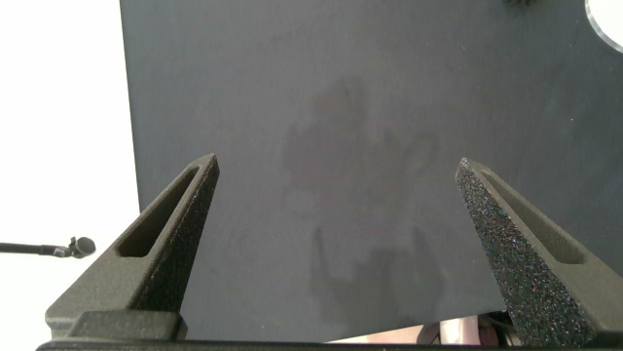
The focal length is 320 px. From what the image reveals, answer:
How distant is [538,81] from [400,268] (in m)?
0.239

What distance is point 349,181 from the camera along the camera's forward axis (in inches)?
13.56

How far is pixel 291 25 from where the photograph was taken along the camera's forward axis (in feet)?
1.282

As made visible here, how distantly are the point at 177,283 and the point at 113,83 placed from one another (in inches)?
17.50

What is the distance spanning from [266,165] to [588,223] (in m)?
0.325

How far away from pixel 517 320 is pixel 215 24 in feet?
1.454

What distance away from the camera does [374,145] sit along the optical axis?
34.6 centimetres

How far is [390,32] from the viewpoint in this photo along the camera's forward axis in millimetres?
363

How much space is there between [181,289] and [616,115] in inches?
15.90

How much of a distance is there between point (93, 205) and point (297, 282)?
28.4 cm

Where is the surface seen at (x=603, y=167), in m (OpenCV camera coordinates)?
(0.277, -0.007, 0.298)

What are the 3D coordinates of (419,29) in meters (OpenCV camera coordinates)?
(0.122, -0.165, 0.357)

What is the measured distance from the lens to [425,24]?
1.167ft

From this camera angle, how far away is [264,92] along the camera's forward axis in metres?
0.383

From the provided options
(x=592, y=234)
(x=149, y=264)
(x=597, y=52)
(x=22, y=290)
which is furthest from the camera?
(x=22, y=290)

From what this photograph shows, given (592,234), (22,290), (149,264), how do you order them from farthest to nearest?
(22,290), (592,234), (149,264)

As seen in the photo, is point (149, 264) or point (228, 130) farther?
point (228, 130)

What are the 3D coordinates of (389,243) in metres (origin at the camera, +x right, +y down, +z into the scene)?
(0.081, 0.070, 0.325)

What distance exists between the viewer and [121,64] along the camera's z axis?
0.432 metres

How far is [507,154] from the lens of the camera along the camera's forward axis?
0.316m

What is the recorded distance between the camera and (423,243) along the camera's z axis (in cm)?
31.8

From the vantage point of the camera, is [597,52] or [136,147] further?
[136,147]

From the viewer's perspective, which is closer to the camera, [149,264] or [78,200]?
[149,264]
